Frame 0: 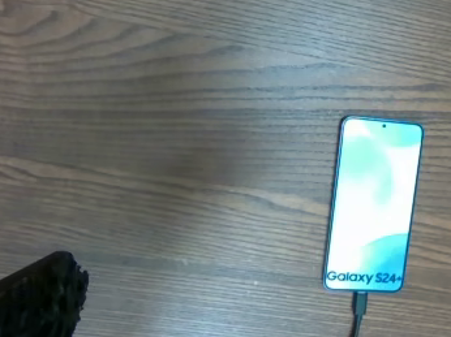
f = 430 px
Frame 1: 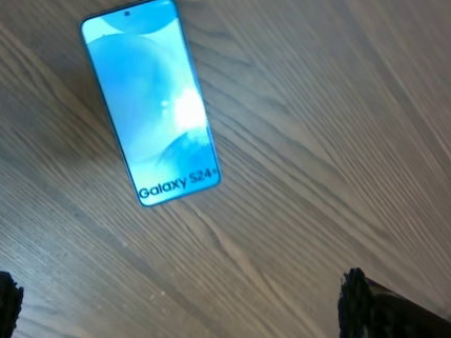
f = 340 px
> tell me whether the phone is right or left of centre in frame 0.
right
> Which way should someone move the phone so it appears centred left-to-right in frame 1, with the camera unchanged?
right
